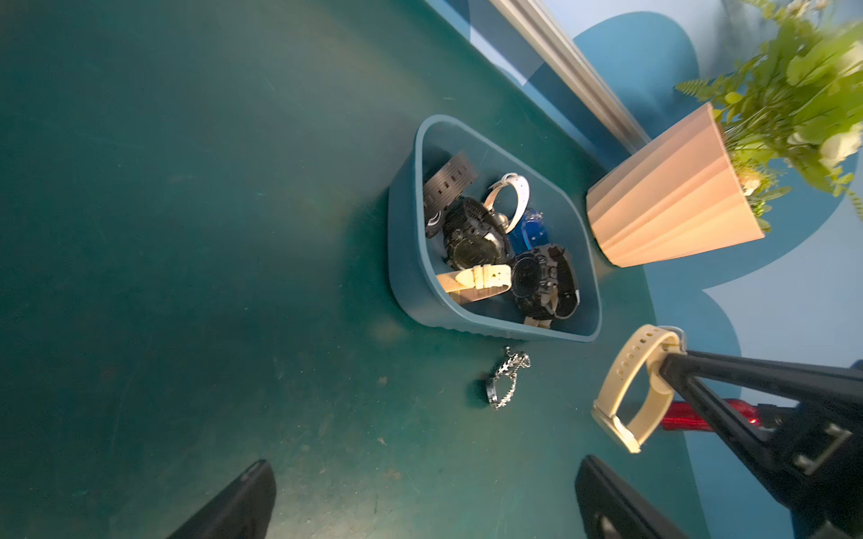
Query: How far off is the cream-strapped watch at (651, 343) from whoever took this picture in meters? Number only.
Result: 0.185
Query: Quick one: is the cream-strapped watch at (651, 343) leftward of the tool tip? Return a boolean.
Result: false
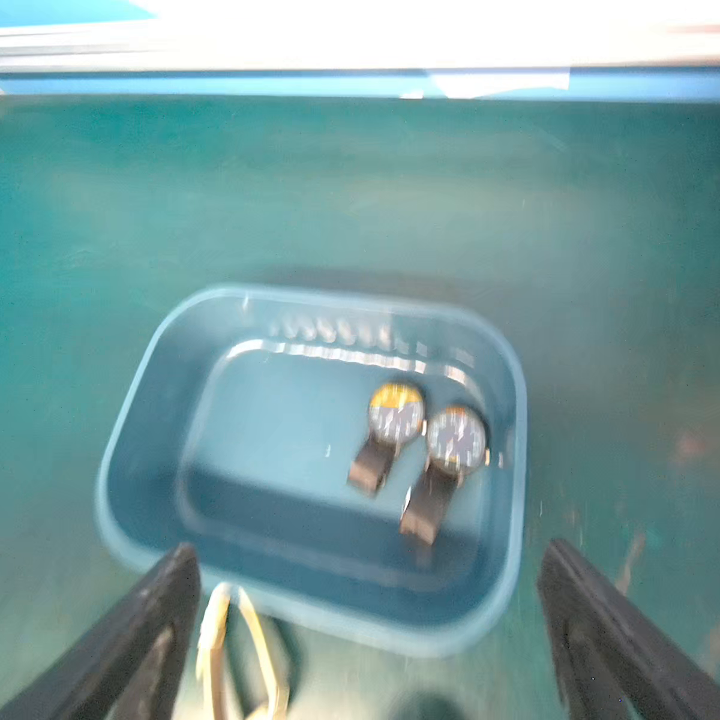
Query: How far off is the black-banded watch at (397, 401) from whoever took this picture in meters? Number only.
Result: 0.287
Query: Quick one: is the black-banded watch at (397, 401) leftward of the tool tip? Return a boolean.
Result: false
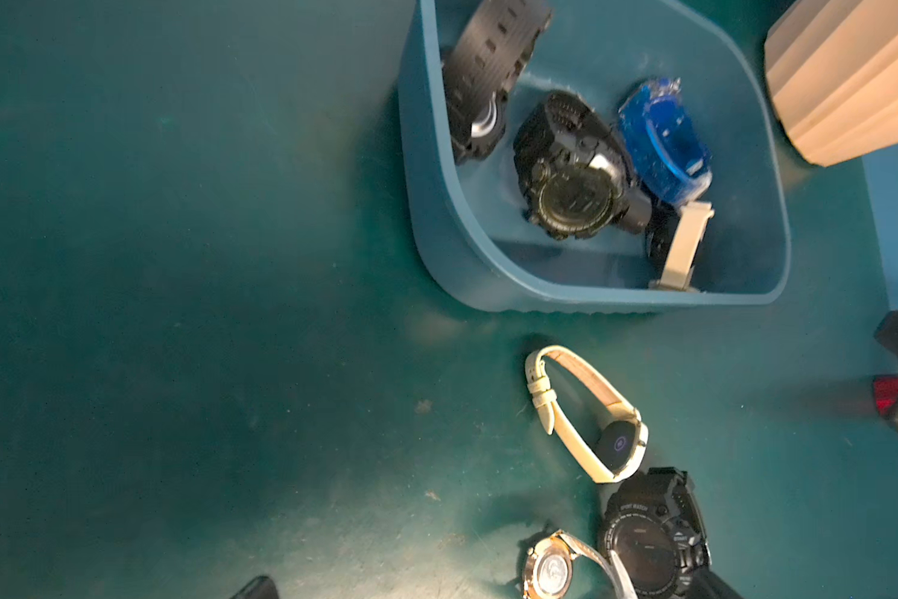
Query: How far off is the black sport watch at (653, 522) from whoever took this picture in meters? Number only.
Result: 0.207
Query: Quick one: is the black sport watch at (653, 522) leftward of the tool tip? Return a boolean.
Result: false
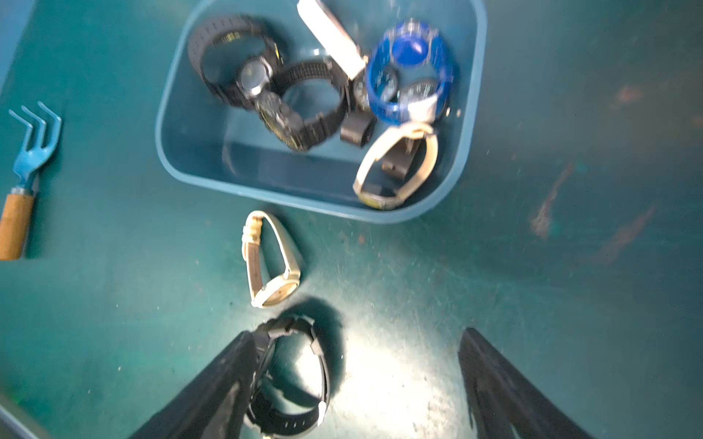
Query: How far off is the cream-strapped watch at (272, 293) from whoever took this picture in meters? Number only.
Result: 0.196
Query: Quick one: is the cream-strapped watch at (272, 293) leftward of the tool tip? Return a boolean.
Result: true
